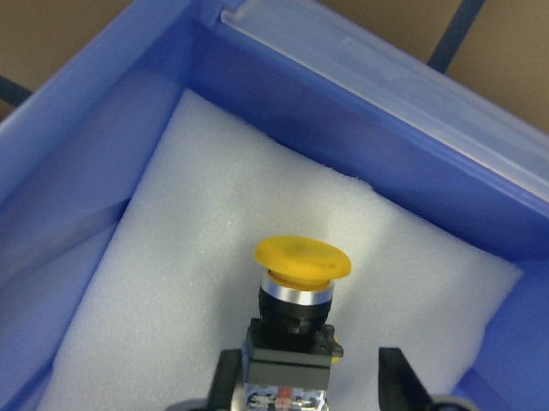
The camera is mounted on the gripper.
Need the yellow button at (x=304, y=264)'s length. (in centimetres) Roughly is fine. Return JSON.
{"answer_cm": 4}

